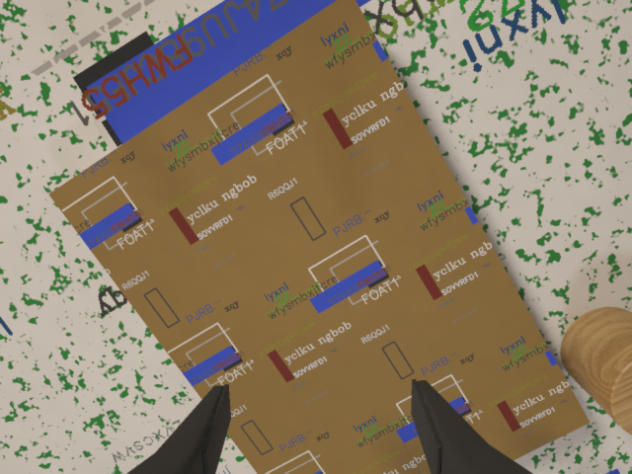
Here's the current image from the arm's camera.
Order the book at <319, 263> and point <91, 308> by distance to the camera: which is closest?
the book at <319, 263>
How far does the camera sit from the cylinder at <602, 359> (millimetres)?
234 mm
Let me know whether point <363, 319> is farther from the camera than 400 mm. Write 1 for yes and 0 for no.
0
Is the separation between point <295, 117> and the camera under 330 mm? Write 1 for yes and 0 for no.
1
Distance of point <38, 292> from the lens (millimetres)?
268 mm
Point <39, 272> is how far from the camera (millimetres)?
265 mm
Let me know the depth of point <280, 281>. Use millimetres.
234 mm
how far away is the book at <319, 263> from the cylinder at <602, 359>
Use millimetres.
146 mm
